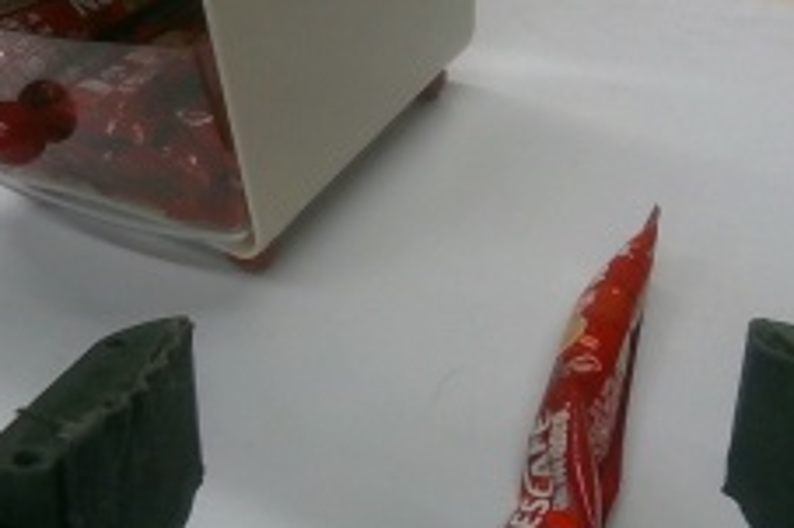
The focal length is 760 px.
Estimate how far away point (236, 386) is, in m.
0.208
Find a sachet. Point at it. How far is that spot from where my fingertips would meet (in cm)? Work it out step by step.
Where the fingertips would meet: at (453, 366), depth ≈ 11.2 cm
Sachet: at (564, 473), depth ≈ 16.7 cm
Forward = object depth - fingertip depth = 16.7 - 11.2 = 5.5 cm
Right of the fingertips ≈ 2.9 cm
Down from the fingertips ≈ 2.8 cm
Total distance = √(forward² + right² + down²) = √(5.5² + 2.9² + 2.8²) = 6.8 cm
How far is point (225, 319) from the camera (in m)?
0.227
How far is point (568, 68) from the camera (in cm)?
33.2
